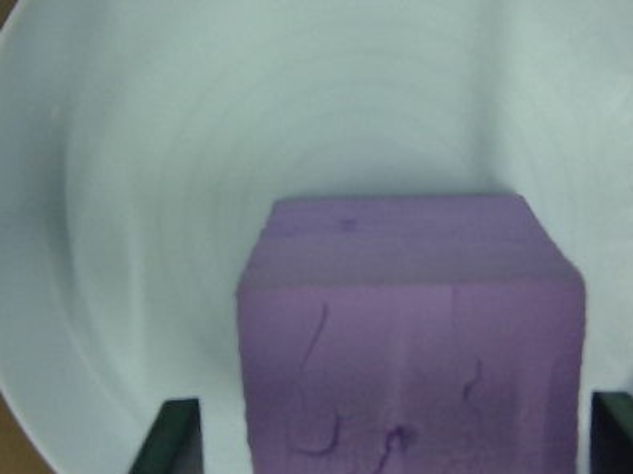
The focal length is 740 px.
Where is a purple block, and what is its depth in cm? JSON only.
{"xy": [414, 394], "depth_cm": 13.1}
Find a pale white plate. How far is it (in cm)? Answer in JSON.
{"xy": [380, 42], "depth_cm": 18.1}
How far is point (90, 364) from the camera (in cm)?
19.6
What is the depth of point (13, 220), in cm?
18.5
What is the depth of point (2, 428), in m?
0.208
